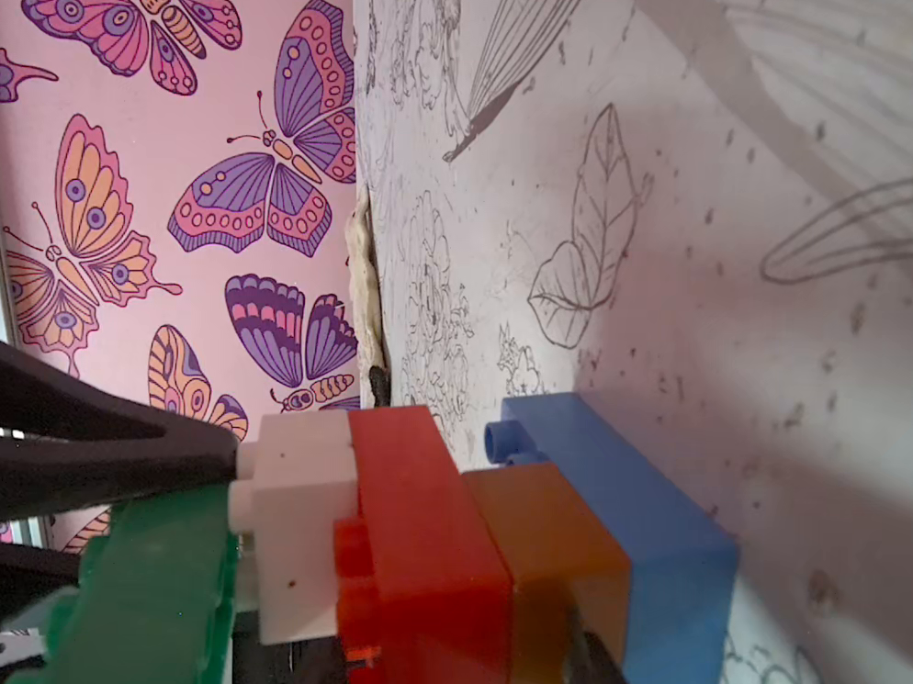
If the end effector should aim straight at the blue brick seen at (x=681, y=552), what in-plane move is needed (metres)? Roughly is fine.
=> right by 0.04; up by 0.01
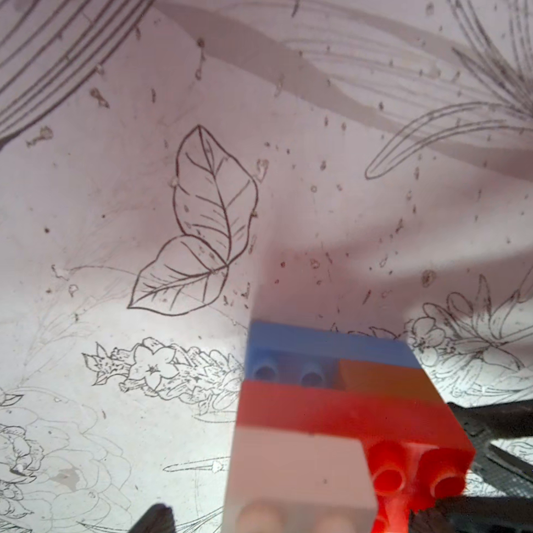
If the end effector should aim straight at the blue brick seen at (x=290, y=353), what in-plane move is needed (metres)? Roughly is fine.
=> left by 0.00; up by 0.02
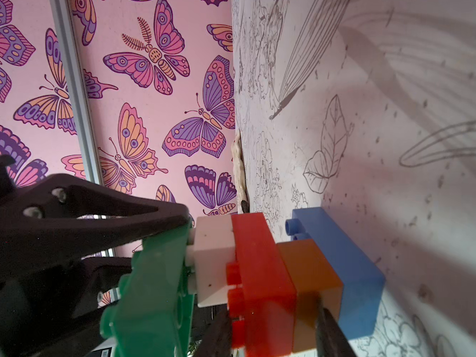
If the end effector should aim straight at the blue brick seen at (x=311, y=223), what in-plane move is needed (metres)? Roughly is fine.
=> right by 0.02; up by 0.01
